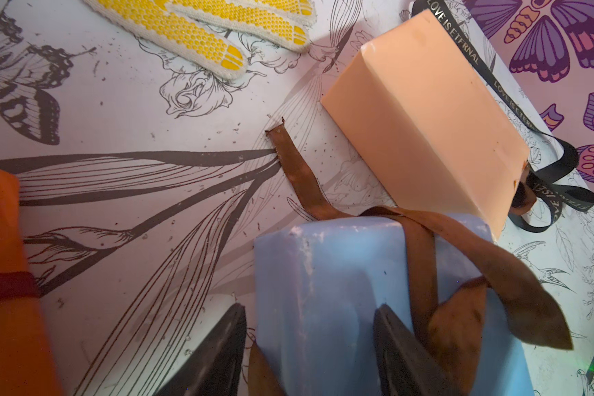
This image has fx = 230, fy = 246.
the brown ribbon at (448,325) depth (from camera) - 9.6 centimeters
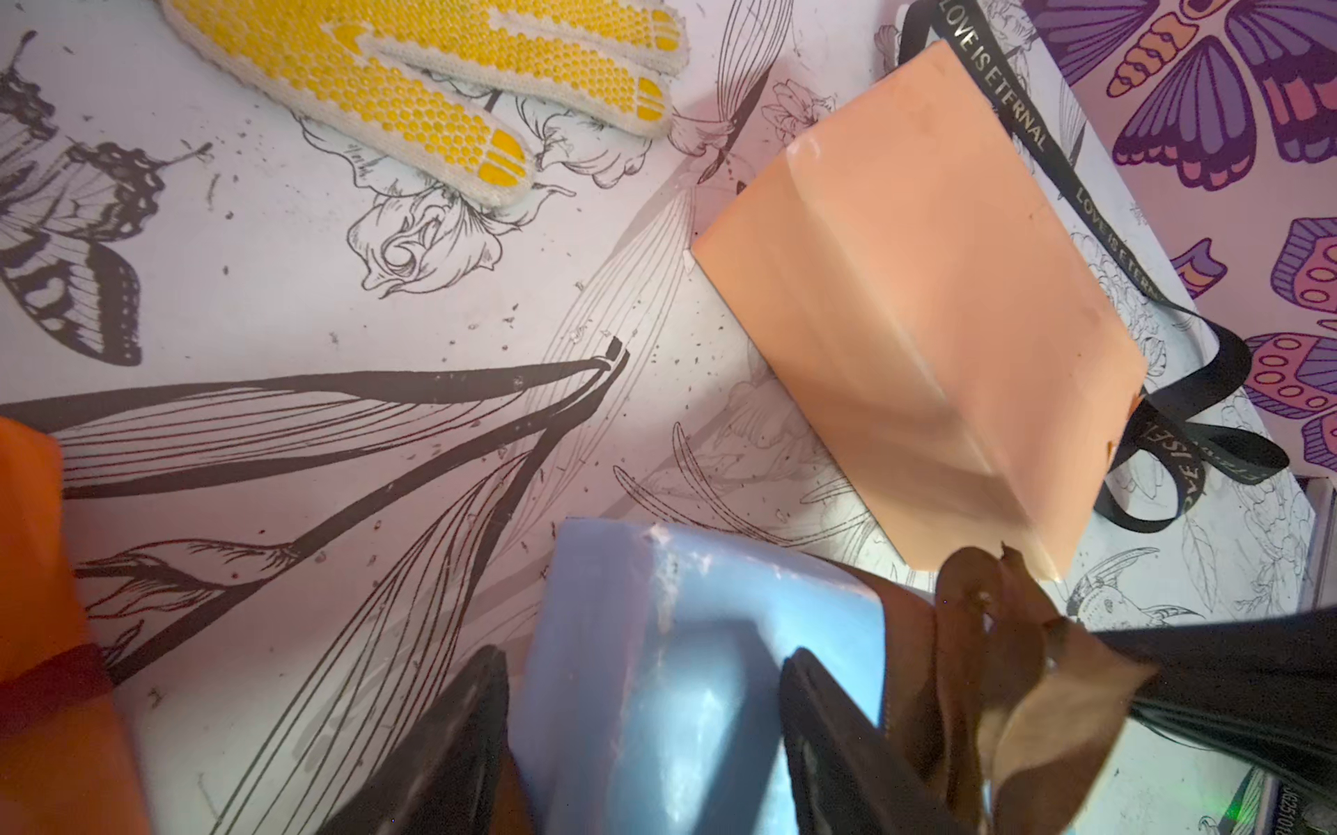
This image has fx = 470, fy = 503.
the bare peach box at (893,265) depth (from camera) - 15.7 centimeters
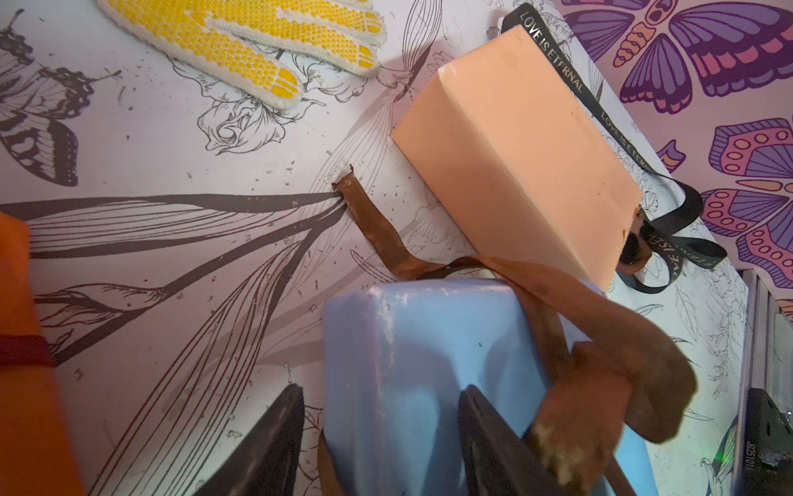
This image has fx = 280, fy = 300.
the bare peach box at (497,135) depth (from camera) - 17.1 centimeters
